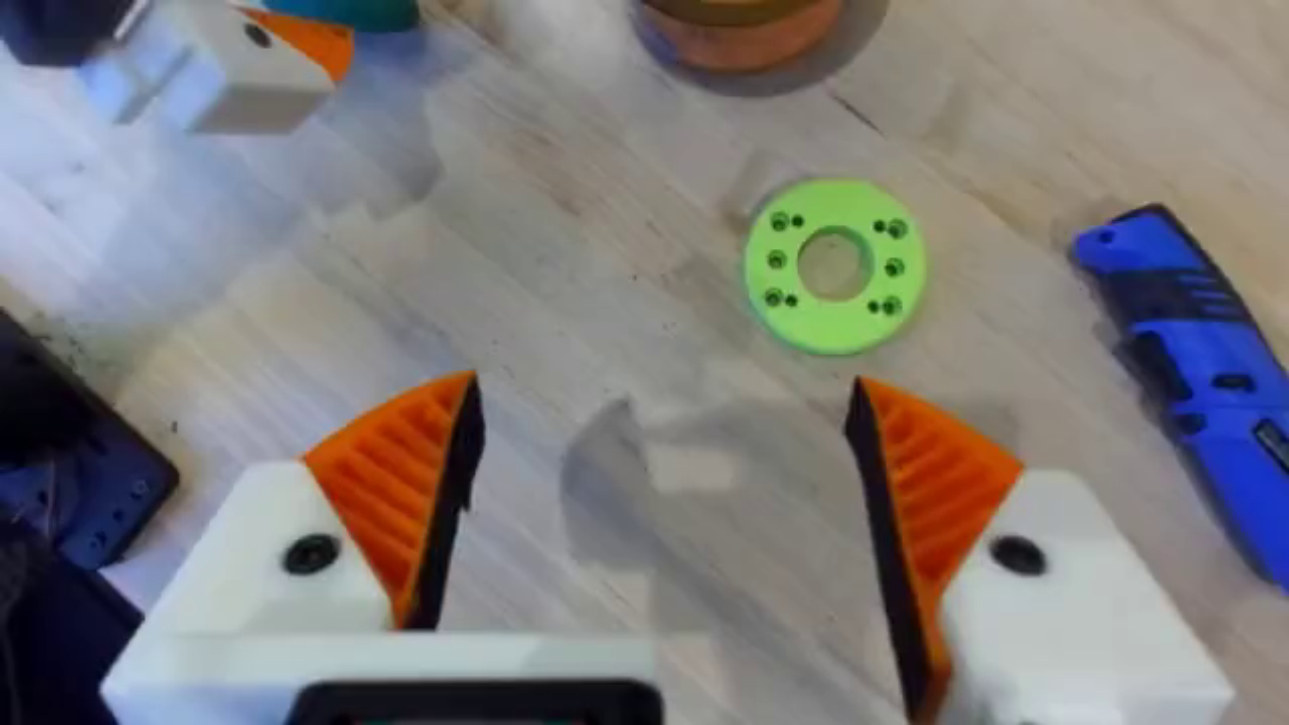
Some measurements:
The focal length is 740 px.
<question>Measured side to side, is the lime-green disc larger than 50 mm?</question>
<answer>yes</answer>
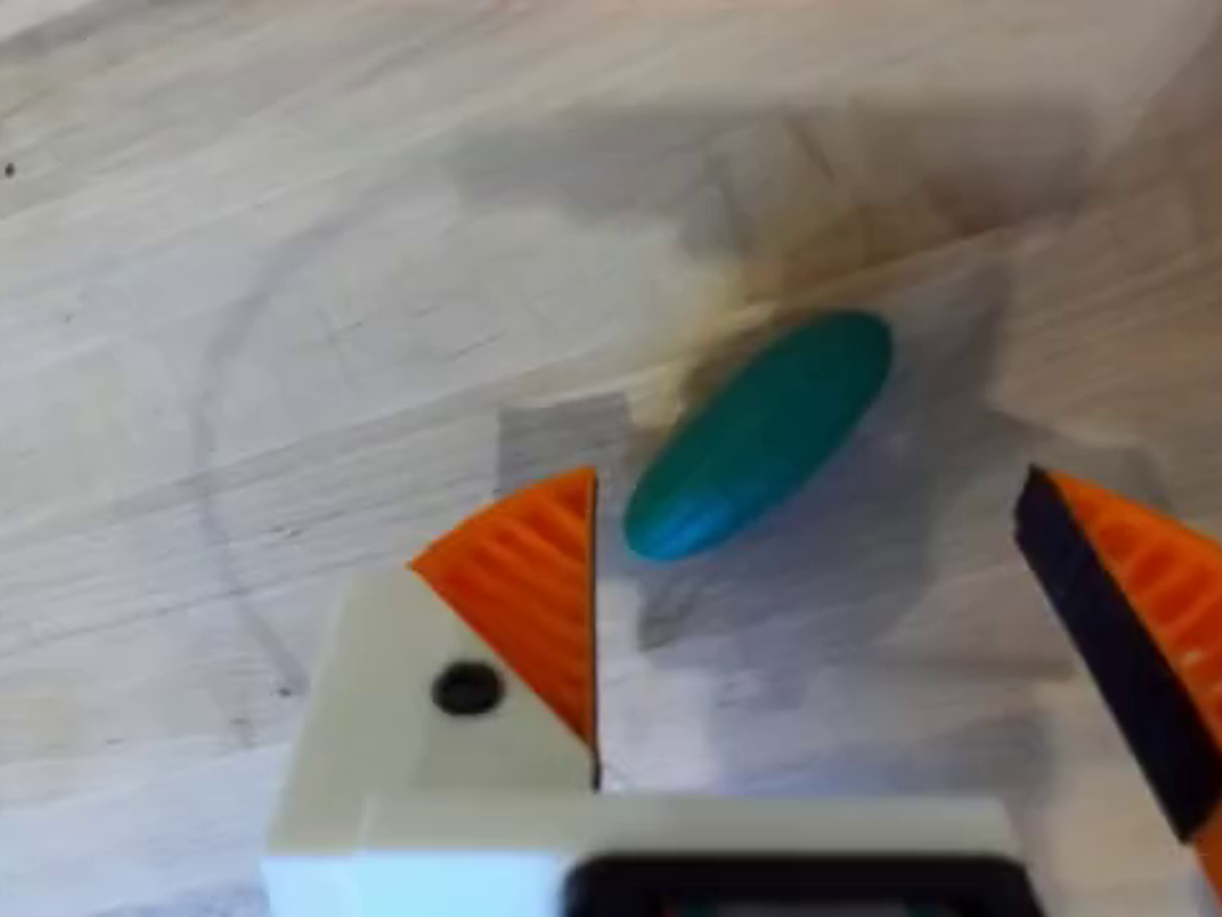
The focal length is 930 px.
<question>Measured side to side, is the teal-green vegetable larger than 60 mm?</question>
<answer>no</answer>
